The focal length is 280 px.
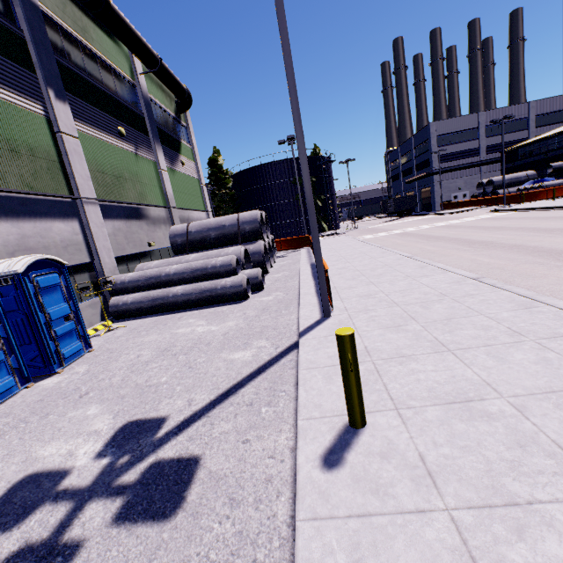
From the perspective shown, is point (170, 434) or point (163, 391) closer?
point (170, 434)

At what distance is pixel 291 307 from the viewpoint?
9.05 metres

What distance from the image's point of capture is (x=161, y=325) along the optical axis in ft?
31.7

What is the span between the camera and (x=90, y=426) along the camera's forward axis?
181 inches

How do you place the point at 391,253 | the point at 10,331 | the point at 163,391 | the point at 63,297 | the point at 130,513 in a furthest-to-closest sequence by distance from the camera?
the point at 391,253 → the point at 63,297 → the point at 10,331 → the point at 163,391 → the point at 130,513

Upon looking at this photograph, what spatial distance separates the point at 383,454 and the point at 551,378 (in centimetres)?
250

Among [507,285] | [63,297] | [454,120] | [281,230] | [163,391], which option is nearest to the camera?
[163,391]

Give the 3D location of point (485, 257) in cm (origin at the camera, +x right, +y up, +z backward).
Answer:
(828, 98, -1145)

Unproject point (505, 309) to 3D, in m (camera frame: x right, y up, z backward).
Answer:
(4.58, -0.57, -5.76)

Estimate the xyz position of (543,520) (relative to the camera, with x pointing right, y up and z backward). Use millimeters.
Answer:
(1957, -1786, -2105)

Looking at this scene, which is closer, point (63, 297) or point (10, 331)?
point (10, 331)

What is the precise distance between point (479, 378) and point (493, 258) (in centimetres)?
948

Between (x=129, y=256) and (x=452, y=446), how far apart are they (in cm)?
1526

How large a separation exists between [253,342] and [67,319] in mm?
5306

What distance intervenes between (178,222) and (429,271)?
16537mm

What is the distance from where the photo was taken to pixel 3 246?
8328 millimetres

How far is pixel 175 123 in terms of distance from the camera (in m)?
23.3

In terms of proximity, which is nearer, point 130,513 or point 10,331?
point 130,513

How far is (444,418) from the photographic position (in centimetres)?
324

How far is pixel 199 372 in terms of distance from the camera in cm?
577

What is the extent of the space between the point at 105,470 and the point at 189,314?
7.10m

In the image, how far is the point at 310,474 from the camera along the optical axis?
2834 mm

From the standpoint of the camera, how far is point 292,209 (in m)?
44.6
